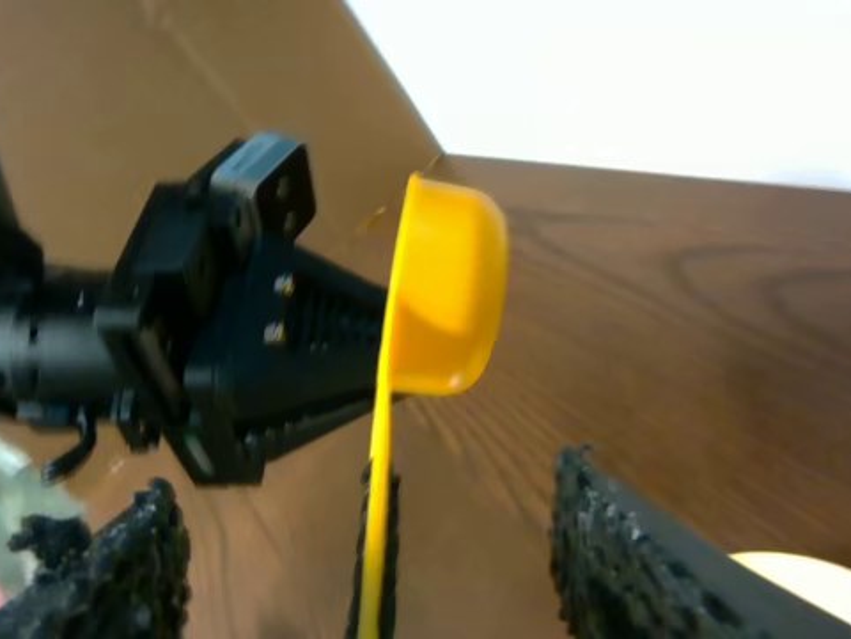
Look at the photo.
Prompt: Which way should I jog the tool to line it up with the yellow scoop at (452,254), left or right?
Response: Looks like right.

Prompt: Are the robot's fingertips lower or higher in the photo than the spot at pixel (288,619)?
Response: In the photo, the robot's fingertips appear higher than the spot at pixel (288,619).

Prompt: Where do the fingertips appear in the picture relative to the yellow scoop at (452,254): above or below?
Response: In the picture, the fingertips are below the yellow scoop at (452,254).

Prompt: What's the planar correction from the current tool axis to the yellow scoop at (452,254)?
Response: You'd move 2.6cm right and 2.6cm up.

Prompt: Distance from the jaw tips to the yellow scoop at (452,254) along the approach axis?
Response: Estimated 6.4cm.

